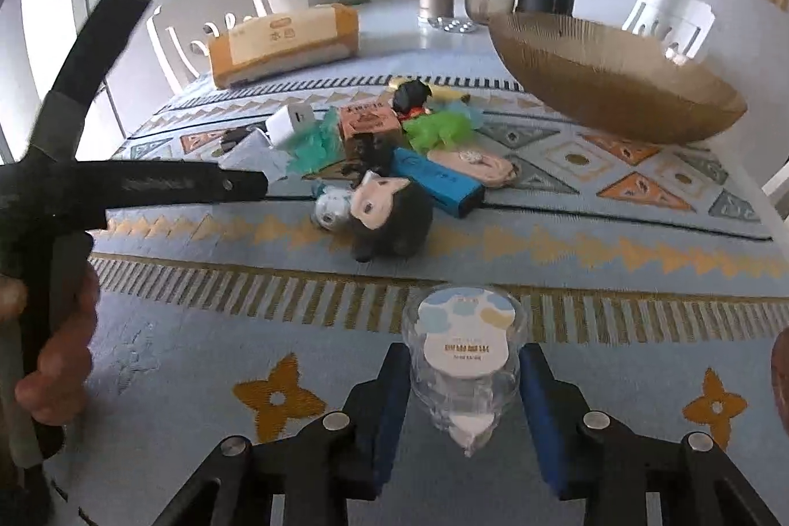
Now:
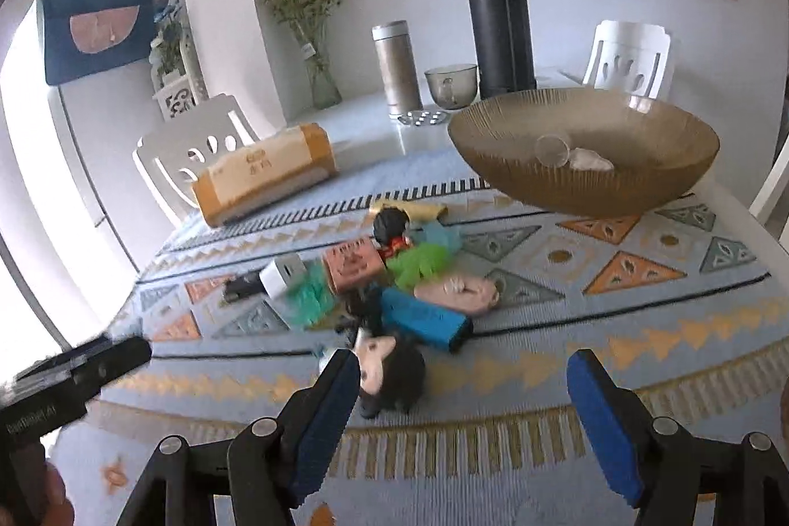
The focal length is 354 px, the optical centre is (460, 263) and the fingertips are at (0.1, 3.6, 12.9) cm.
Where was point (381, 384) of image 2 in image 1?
[387, 217]
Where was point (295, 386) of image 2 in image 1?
[283, 229]
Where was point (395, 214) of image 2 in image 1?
[419, 85]
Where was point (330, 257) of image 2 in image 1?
[344, 113]
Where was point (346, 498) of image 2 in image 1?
[317, 349]
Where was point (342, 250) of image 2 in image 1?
[357, 109]
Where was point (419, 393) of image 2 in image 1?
[421, 244]
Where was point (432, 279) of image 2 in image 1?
[449, 146]
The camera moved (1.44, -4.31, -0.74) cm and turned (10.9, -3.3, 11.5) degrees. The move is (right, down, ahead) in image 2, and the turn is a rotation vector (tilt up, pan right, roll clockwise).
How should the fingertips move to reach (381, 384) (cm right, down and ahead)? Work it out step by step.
In image 1: (387, 217)
Lens distortion: too large to triangulate
Estimated depth ≈ 16.2 cm
Right of the camera ≈ -3.8 cm
Down from the camera ≈ 5.9 cm
Offset = (right, down, depth) − fingertips = (-3.8, 5.9, 16.2) − (0.1, 3.6, 12.9) = (-3.9, 2.3, 3.3) cm
Is that point where the fingertips would close? no
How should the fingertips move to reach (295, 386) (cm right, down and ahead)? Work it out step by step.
In image 1: (283, 229)
Lens distortion: too large to triangulate
Estimated depth ≈ 20.2 cm
Right of the camera ≈ -10.7 cm
Down from the camera ≈ 8.0 cm
Offset = (right, down, depth) − fingertips = (-10.7, 8.0, 20.2) − (0.1, 3.6, 12.9) = (-10.8, 4.4, 7.3) cm
Is that point where the fingertips would close? no
